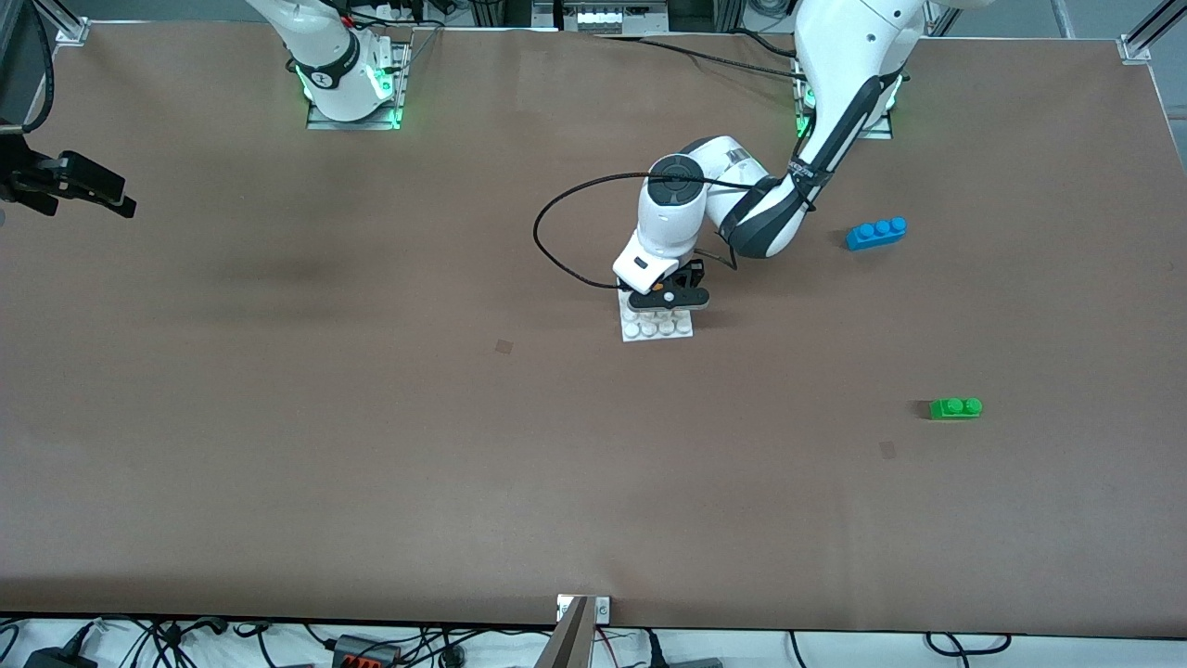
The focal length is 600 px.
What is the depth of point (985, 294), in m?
1.141
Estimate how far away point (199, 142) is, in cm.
125.7
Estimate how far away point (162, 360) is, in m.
1.104
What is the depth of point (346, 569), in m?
0.985
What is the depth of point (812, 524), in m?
1.008
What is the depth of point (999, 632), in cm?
95.8
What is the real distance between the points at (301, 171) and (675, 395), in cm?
87.7
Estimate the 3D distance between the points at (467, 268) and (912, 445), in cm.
86.5
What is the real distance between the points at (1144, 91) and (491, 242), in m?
1.429
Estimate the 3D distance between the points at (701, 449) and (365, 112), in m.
0.973
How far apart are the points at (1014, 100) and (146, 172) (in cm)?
181.5
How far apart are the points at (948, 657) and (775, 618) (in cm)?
27.3
